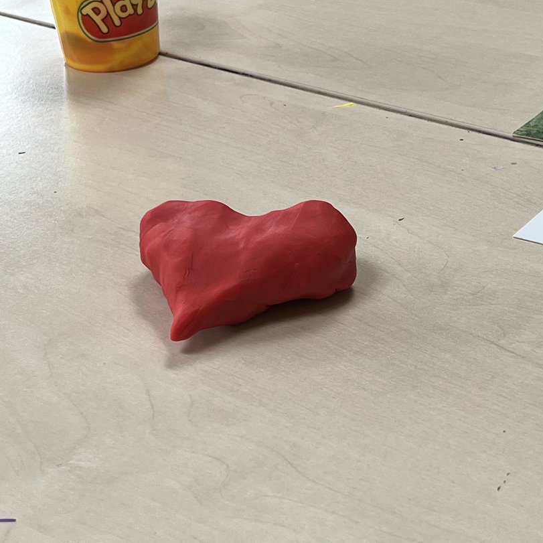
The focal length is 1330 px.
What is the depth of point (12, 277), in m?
0.524
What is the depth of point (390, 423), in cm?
46.3
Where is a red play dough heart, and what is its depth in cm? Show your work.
Position in the image: (242, 259)
Edge pixels: (146, 266), (353, 251)
Size in the image = sqrt((353 - 146)^2 + (266 - 251)^2) = 208 px
Real size: about 7.8 cm
Distance from the camera = focal length * real size / size in the image = 1330 * 7.8 / 208 = 49.9 cm
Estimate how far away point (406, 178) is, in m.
0.582
